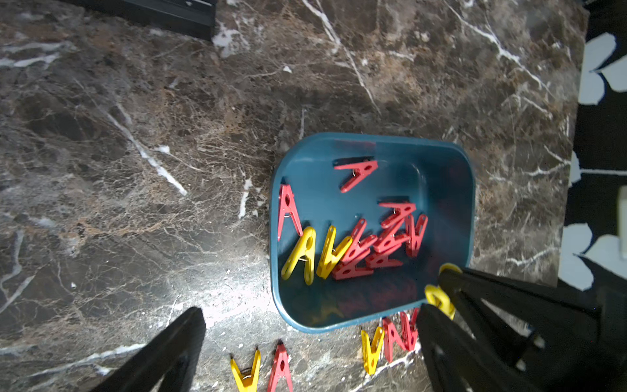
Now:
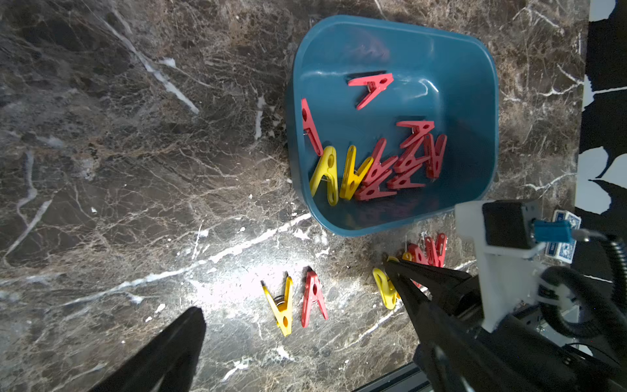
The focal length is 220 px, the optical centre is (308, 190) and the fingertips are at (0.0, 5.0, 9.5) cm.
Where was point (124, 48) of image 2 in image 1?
[123, 137]
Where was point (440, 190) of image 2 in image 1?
[417, 274]
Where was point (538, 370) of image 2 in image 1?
out of view
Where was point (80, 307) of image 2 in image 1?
[47, 378]
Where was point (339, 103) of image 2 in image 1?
[324, 185]
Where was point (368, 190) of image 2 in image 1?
[345, 269]
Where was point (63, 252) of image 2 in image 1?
[38, 325]
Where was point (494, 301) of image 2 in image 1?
out of view
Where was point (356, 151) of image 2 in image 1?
[336, 231]
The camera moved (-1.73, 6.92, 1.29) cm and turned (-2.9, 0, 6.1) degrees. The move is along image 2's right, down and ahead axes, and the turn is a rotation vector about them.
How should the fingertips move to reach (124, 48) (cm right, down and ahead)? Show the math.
Same point in image 1: (123, 137)
Lens distortion: small
Corrected for the turn = (123, 137) rotated by (2.9, 0, -6.1) degrees = (116, 145)
Shift in y = 145 - 48 = 97 px
Pixels from centre = 145 - 190 = -45 px
Depth = (focal length * move down - pixels from centre * move ahead) / shift = (220 * 6.92 - (-45) * 1.29) / 97 = (1522.4 - (-58.05)) / 97 = 1580.45 / 97 = 16.3 cm
Right of the camera ~ -13.6 cm
Down from the camera ~ -9.9 cm
Offset = (right, down, depth) - fingertips = (-13.6, -9.9, 16.3) - (0.0, 5.0, 9.5) = (-13.6, -14.9, 6.8) cm
Between the fingers? no
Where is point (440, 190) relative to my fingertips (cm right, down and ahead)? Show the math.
Same point in image 1: (417, 274)
Lens distortion: small, but non-square pixels can throw off triangulation
Depth by eye ~ 28.1 cm
Right of the camera = (x - centre x) * depth / focal length = (440 - 308) * 28.1 / 220 = 16.9 cm
Down from the camera = (y - centre y) * depth / focal length = (190 - 190) * 28.1 / 220 = 0.0 cm
Offset = (right, down, depth) - fingertips = (16.9, 0.0, 28.1) - (0.0, 5.0, 9.5) = (16.9, -5.0, 18.6) cm
Between the fingers? no
